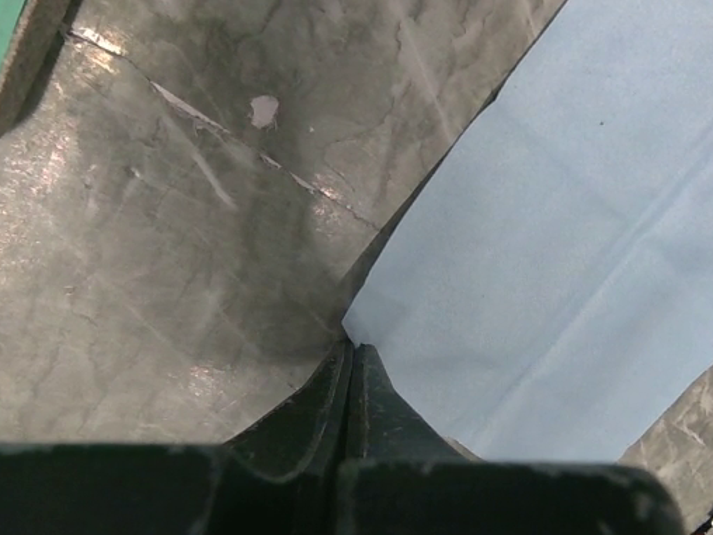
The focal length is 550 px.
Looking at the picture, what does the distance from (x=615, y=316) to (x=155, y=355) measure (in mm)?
138

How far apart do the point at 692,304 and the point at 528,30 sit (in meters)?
0.110

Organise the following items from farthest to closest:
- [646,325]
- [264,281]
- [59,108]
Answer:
[646,325], [264,281], [59,108]

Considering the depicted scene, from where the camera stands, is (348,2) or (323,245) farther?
(323,245)

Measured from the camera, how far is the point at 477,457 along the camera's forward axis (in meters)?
0.182

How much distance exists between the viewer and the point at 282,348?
14.7cm

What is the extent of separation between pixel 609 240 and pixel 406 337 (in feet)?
0.219

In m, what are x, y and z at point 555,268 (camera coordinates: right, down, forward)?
(0.058, 0.000, 0.158)

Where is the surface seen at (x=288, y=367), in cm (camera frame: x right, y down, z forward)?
(-1.8, 2.7, 15.0)

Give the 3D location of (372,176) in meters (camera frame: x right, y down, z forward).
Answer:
(0.004, -0.022, 0.134)

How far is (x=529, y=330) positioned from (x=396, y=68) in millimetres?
87

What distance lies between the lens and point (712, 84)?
147 millimetres

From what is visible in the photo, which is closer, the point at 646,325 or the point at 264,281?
the point at 264,281

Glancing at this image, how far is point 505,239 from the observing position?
150 millimetres

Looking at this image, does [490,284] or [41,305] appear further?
[490,284]

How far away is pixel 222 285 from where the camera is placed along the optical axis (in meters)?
0.136

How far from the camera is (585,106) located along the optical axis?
5.53 inches

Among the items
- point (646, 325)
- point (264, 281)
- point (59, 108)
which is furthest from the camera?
point (646, 325)

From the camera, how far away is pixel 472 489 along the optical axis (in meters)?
0.032

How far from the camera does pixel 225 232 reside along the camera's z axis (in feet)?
0.430

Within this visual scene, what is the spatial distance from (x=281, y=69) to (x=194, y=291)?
0.182ft

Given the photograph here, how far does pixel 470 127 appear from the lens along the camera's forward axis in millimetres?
135

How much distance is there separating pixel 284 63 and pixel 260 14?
1.0 centimetres
